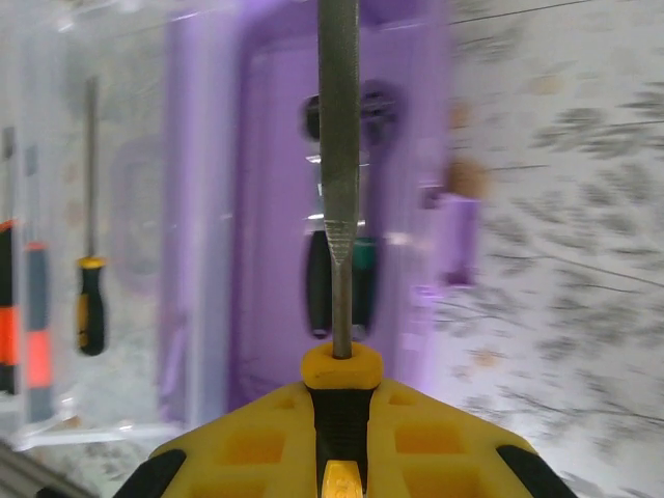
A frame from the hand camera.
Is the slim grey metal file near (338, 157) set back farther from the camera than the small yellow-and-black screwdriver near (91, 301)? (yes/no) No.
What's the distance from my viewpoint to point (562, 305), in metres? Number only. 0.206
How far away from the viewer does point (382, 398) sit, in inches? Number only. 3.2
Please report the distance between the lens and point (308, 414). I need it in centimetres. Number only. 7.4
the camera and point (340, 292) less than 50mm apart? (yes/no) No.
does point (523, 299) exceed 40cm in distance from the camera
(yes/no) No.
